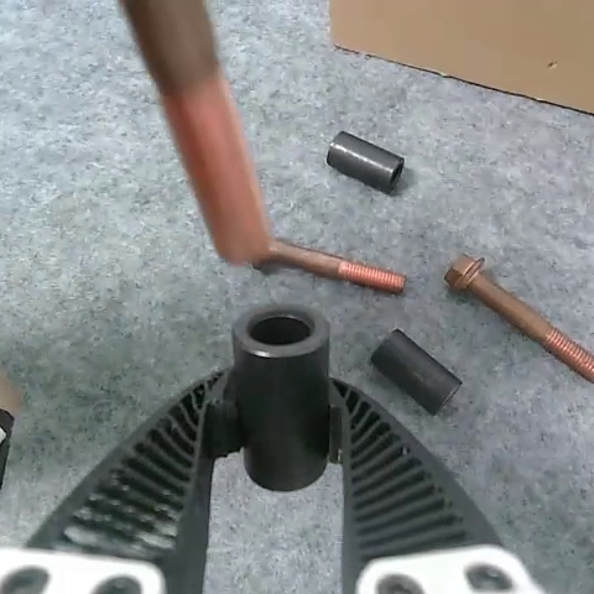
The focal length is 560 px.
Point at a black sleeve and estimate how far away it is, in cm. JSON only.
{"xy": [280, 384], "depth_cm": 10.9}
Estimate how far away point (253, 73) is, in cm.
31.1
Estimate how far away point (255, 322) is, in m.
0.118
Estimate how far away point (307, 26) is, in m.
0.325
